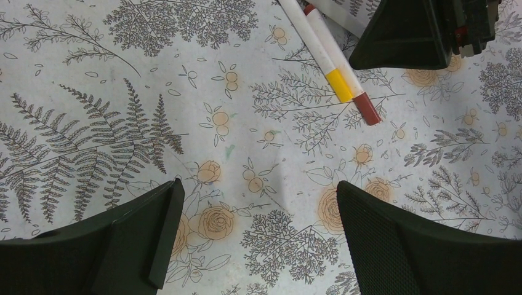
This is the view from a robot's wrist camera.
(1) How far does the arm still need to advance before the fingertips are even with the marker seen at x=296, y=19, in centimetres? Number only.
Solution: 16.2
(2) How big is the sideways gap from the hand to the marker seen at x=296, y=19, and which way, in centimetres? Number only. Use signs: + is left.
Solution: -3.3
